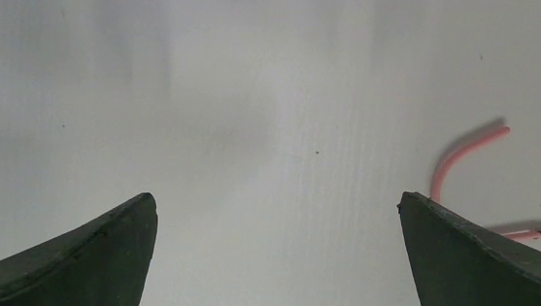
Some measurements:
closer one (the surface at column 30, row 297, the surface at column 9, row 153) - The surface at column 30, row 297.
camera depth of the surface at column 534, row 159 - 8.1 inches.
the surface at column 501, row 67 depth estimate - 7.7 inches.
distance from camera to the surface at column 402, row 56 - 7.5 inches.
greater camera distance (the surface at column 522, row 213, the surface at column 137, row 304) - The surface at column 522, row 213.
